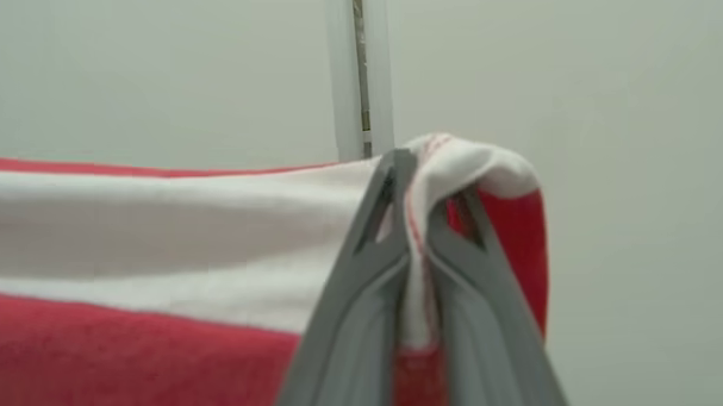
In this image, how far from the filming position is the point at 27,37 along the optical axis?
0.882m

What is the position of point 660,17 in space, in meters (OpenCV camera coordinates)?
(0.384, -0.236, 0.706)

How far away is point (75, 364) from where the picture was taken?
0.360 ft

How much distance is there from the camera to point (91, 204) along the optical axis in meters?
0.119

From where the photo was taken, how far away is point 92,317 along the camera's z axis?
0.368 ft

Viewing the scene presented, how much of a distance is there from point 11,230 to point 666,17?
0.779 m

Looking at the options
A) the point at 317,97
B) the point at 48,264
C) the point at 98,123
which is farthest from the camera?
the point at 98,123

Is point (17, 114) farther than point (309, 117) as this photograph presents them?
Yes

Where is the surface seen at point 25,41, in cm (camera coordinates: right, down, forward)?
(-50.7, -24.4, 88.4)

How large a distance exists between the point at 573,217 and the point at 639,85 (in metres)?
0.191

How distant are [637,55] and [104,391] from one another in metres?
0.761

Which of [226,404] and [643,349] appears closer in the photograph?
[226,404]

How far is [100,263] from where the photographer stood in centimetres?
11.9

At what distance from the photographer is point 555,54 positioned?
738 millimetres

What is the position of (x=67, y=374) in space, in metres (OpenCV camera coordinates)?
(-0.052, 0.030, 0.111)

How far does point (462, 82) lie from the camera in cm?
76.7

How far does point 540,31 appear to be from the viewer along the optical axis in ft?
2.422

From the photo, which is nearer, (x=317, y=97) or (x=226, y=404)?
(x=226, y=404)

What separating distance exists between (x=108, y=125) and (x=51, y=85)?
0.365 feet

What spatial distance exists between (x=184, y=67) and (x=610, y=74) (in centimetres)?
59.1

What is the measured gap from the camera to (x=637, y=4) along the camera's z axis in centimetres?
70.9

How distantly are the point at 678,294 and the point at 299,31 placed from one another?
1.999 ft

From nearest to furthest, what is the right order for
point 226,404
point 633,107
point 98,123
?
1. point 226,404
2. point 633,107
3. point 98,123
